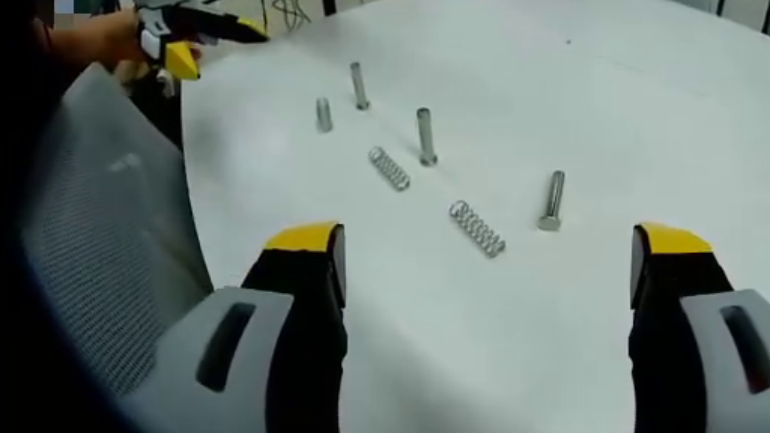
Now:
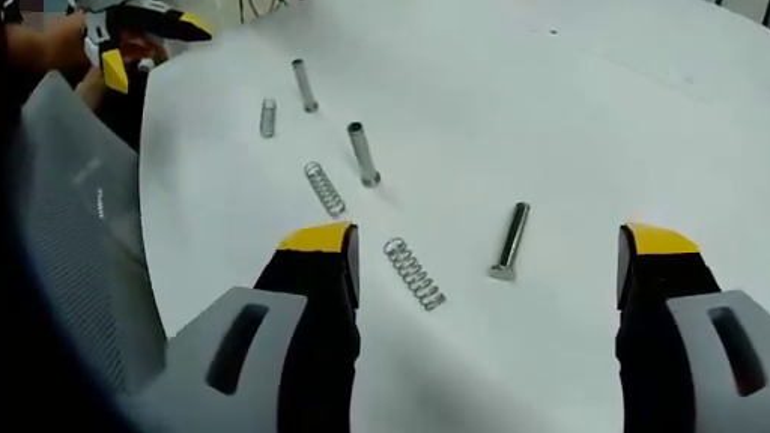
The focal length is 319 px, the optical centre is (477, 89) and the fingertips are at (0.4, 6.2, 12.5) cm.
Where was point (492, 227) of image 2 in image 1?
[535, 191]
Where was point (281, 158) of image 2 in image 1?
[342, 147]
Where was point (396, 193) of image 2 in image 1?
[452, 170]
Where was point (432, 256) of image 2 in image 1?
[490, 214]
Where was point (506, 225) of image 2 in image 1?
[547, 188]
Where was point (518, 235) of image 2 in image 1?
[558, 194]
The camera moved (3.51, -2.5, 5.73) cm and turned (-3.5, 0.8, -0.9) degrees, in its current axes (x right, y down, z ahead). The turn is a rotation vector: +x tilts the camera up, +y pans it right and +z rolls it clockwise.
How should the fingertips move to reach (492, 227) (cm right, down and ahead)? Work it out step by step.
Same point in image 1: (535, 191)
Lens distortion: too large to triangulate
Depth by eye: about 20.9 cm
Right of the camera: about 1.0 cm
Down from the camera: about 9.7 cm
Offset = (right, down, depth) - fingertips = (1.0, 9.7, 20.9) - (0.4, 6.2, 12.5) = (0.6, 3.5, 8.4) cm
If I closed now, would that point be between the fingertips? no
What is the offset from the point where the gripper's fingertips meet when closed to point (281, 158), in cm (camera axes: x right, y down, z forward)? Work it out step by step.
Same point in image 1: (342, 147)
Lens distortion: too large to triangulate
Depth by eye: about 24.9 cm
Right of the camera: about -18.0 cm
Down from the camera: about 6.4 cm
Offset = (right, down, depth) - fingertips = (-18.0, 6.4, 24.9) - (0.4, 6.2, 12.5) = (-18.4, 0.2, 12.4) cm
If I closed now, would that point be between the fingertips? no
